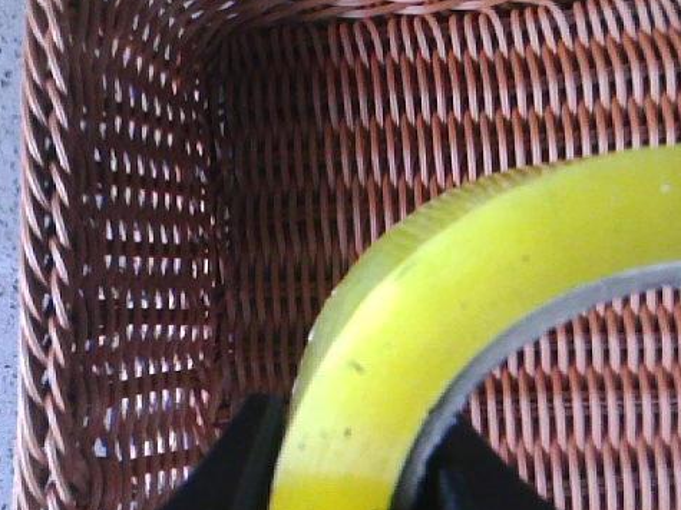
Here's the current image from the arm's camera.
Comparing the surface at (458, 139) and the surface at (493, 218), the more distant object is the surface at (458, 139).
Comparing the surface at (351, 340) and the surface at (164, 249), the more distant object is the surface at (164, 249).
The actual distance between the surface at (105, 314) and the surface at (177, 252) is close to 3.7cm.
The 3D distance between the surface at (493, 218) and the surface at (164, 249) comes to 17.2cm.
